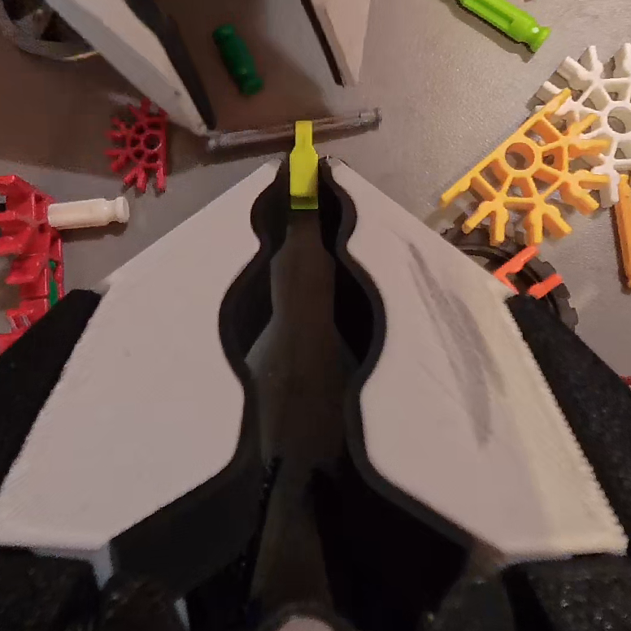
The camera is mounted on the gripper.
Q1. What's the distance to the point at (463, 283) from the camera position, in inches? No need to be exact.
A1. 4 inches.

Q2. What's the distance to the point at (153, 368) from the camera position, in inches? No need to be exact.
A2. 3 inches.

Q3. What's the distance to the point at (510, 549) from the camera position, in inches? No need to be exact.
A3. 3 inches.

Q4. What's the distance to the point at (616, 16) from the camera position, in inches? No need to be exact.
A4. 6 inches.

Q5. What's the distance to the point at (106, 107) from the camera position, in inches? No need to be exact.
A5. 6 inches.

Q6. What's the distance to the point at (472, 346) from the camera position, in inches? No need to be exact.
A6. 3 inches.

